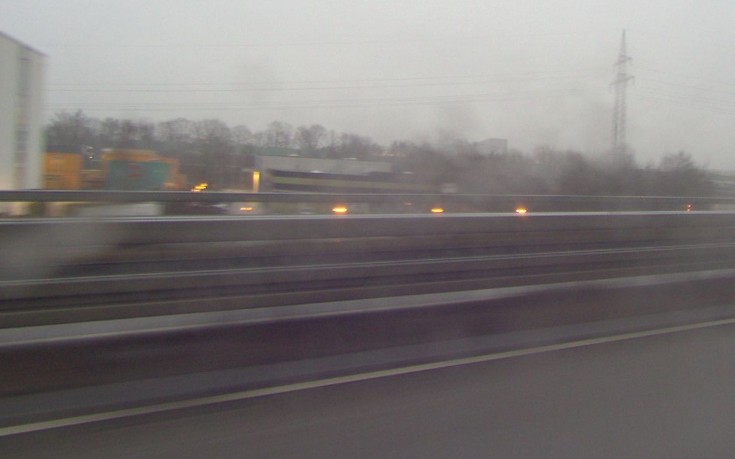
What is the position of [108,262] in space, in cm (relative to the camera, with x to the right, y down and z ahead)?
(-225, 27, 590)

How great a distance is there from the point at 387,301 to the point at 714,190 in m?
17.6

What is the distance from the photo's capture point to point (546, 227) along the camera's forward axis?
762 centimetres

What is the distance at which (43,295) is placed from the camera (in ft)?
16.8

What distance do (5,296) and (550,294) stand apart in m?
5.62

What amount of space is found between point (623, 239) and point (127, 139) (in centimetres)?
4738

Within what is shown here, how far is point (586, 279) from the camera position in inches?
346

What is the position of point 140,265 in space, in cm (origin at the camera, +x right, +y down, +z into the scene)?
(-199, 30, 595)

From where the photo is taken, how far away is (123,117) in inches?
1968

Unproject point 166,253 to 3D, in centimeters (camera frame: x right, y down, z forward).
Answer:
(-177, 20, 595)

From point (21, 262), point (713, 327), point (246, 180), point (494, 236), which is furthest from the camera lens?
point (246, 180)

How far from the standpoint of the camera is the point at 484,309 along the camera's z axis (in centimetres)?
701

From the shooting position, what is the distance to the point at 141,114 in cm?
5073

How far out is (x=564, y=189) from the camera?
58.2 feet

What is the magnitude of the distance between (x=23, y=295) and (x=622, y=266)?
247 inches

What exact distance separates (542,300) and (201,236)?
13.0 feet

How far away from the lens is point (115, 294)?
5215 mm

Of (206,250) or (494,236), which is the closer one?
(206,250)

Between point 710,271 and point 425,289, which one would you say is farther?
point 710,271

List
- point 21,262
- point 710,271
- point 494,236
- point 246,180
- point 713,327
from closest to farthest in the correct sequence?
point 21,262
point 713,327
point 494,236
point 710,271
point 246,180

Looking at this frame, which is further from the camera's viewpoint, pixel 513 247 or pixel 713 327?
pixel 513 247

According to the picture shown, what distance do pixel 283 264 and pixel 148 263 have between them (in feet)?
3.92

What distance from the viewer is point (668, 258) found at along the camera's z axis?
820 cm
